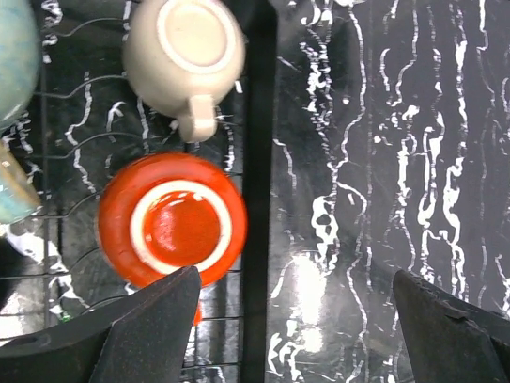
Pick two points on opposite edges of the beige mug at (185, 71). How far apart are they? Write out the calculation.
Real span ≈ 6.7 cm
Endpoints: (126, 71), (240, 71)
Span in the image = 240 - 126 = 114 px
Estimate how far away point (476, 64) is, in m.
0.41
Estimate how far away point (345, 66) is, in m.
0.33
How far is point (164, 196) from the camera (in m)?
0.18
